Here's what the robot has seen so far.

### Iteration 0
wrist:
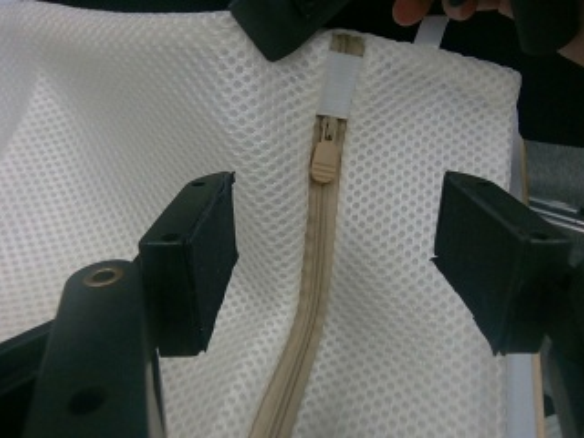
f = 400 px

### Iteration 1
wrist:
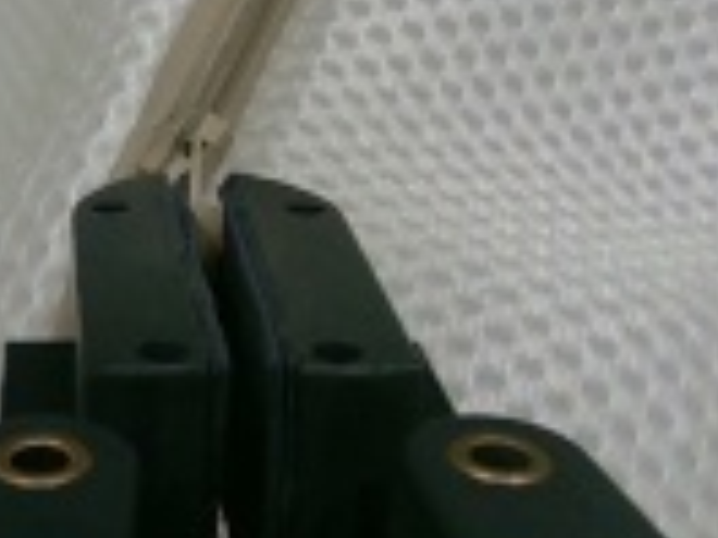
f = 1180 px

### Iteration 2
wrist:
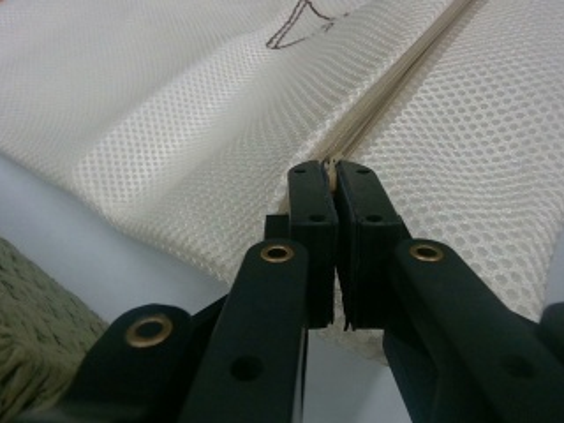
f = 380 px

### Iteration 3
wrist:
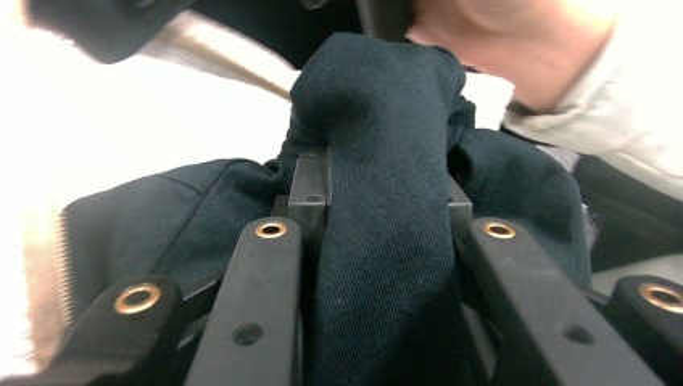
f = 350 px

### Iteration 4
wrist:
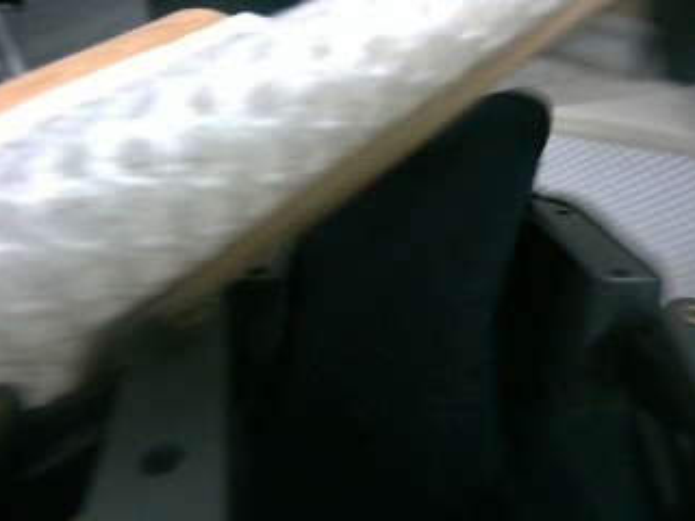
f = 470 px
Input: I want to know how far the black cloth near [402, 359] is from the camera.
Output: 8.1 cm
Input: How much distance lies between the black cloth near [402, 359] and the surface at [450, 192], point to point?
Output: 3.1 cm
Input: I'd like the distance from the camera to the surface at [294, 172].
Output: 7.7 cm
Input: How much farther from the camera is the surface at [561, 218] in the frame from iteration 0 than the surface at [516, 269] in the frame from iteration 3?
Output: 100.8 cm
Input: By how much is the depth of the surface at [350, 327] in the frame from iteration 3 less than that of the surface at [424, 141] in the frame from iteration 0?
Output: 9.7 cm
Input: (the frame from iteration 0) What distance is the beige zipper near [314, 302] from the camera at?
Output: 16.9 cm
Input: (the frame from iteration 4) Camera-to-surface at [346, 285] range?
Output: 8.3 cm
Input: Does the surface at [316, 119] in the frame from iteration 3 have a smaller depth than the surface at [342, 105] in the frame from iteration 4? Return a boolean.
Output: False
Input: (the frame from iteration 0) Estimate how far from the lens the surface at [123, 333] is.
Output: 5.9 cm
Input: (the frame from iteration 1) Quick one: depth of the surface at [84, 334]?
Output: 8.8 cm
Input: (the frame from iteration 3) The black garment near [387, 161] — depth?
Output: 8.6 cm
